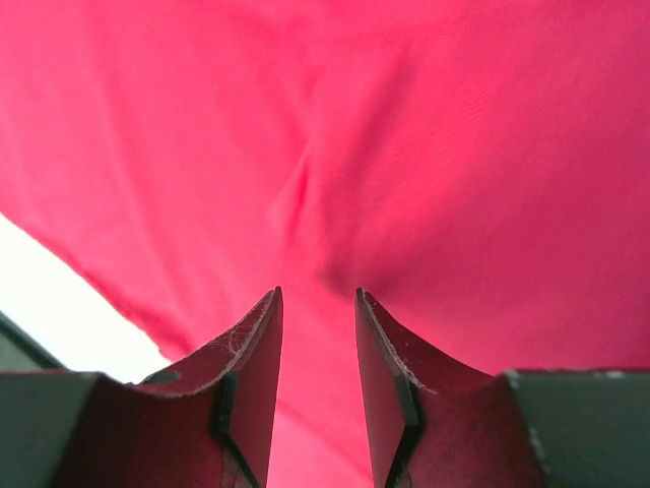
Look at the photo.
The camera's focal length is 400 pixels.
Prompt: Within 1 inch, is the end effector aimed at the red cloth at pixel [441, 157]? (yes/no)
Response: no

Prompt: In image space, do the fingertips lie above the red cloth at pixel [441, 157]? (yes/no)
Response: no

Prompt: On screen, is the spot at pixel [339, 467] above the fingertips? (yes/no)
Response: no

